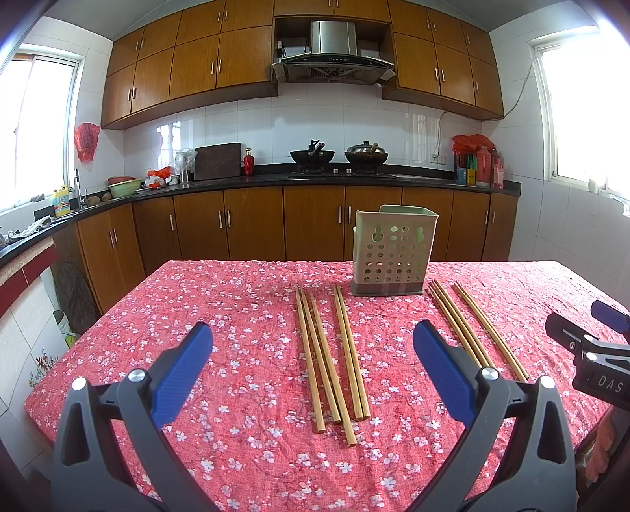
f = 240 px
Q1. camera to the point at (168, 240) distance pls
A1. 148.3cm

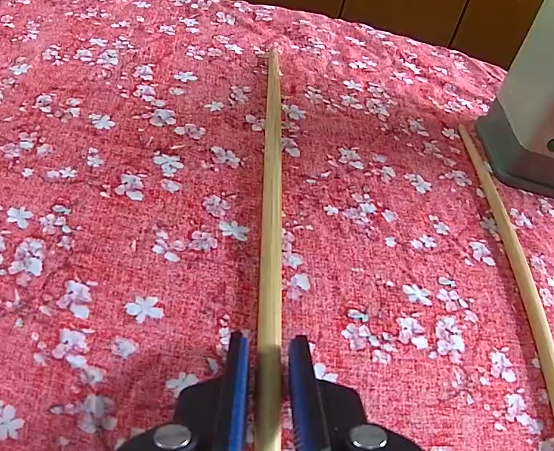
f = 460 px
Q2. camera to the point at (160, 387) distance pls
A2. 11.7cm

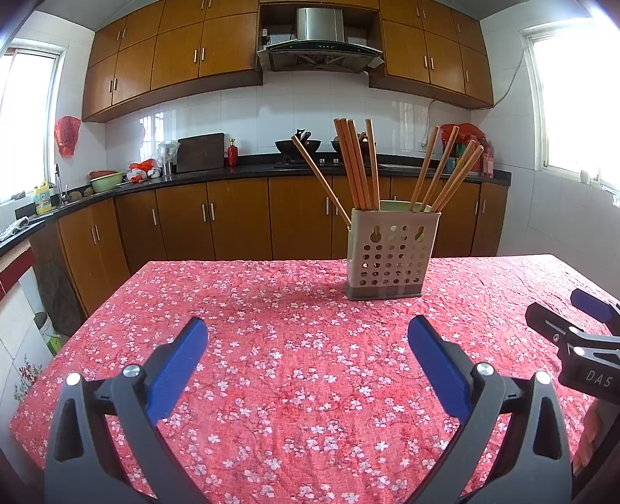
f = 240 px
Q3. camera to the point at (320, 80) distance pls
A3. 162.8cm

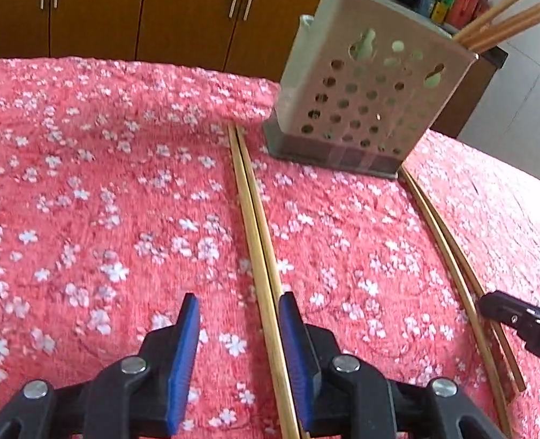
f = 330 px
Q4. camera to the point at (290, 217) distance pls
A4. 21.8cm

